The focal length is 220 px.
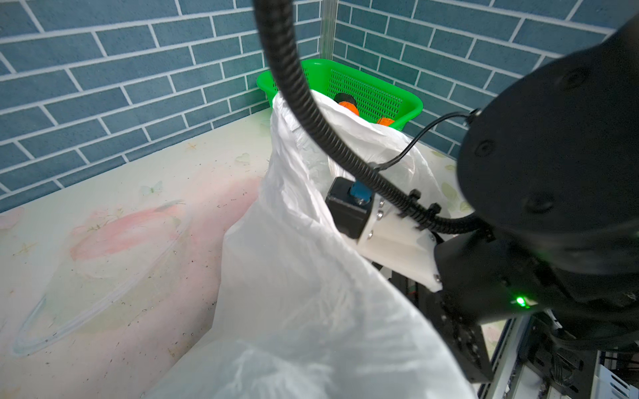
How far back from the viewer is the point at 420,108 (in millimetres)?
520

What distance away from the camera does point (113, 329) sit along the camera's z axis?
29.7 centimetres

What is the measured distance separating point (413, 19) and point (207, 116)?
569mm

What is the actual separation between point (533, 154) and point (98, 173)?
68.6 cm

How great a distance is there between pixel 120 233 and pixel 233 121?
370 mm

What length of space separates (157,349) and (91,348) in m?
0.083

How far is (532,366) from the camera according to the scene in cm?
28.9

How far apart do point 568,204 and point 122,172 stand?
0.629 m

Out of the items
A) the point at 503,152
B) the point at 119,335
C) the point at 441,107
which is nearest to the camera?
the point at 503,152

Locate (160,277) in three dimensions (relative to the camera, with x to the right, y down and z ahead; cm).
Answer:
(-23.0, 8.5, 34.2)

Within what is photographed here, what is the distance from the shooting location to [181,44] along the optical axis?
1.586 ft

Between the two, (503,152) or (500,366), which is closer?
(503,152)

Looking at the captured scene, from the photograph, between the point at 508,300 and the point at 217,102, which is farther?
the point at 217,102

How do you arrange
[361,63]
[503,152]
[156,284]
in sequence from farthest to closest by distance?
[361,63] → [156,284] → [503,152]

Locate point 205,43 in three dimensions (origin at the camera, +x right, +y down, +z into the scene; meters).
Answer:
(-0.244, -0.375, 0.514)

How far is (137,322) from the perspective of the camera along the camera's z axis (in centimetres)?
30.4

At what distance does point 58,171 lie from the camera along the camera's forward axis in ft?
1.453

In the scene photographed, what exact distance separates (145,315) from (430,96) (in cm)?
74.6

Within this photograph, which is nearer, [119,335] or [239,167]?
[119,335]

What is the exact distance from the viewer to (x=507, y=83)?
18.60 inches

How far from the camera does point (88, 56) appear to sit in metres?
0.394

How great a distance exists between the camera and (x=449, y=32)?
50.6 cm

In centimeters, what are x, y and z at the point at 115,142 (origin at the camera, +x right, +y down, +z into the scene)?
(-42.7, -15.4, 48.9)
